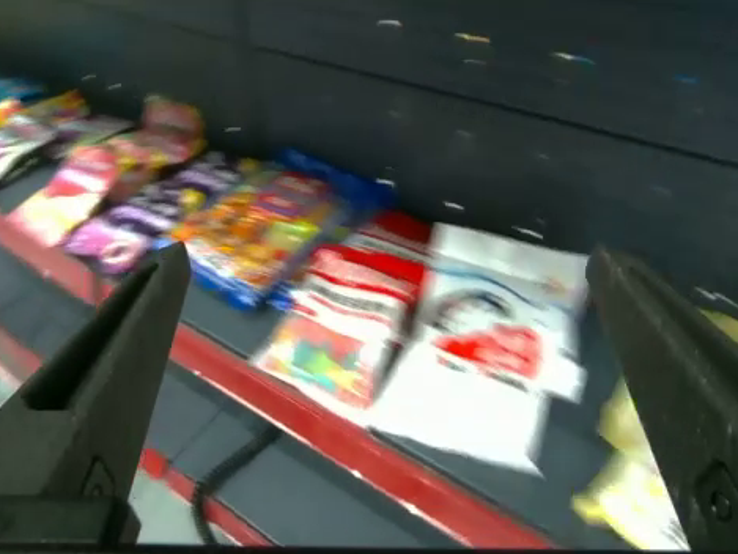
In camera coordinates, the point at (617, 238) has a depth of 54.4 centimetres.
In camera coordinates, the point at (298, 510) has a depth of 79.6 centimetres.
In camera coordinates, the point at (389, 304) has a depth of 49.6 centimetres.
